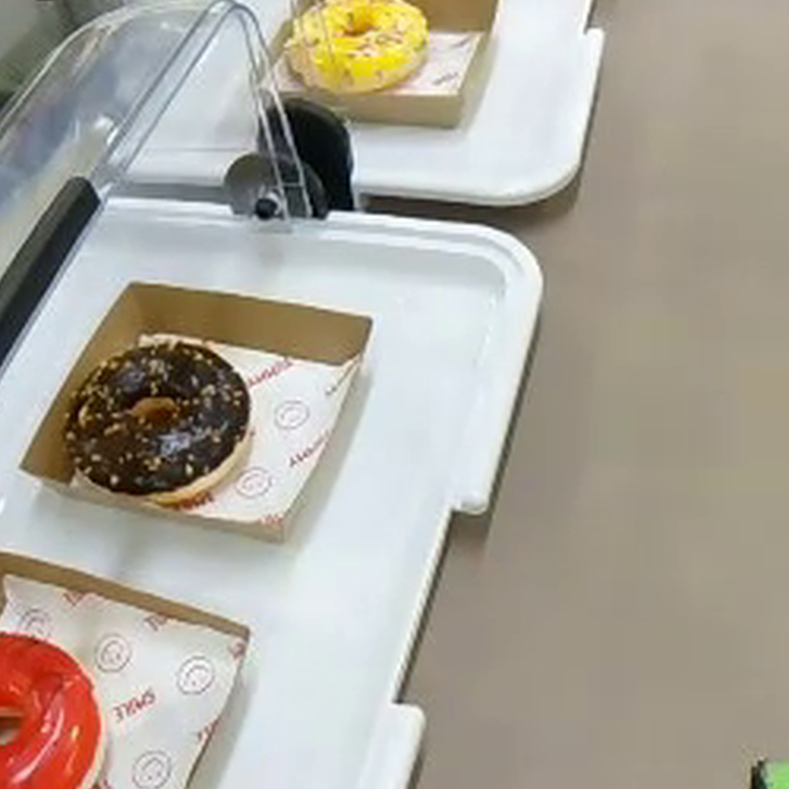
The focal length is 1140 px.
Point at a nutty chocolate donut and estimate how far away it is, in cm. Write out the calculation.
Position in the image: (156, 433)
Edges: (67, 422), (247, 422)
Apparent size = 247 - 67 = 180 px
Real size: about 8.9 cm
Distance from the camera = focal length * real size / apparent size = 1140 * 8.9 / 180 = 56.4 cm
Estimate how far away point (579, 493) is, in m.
0.53
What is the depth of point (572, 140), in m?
0.64
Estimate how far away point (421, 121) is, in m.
0.69
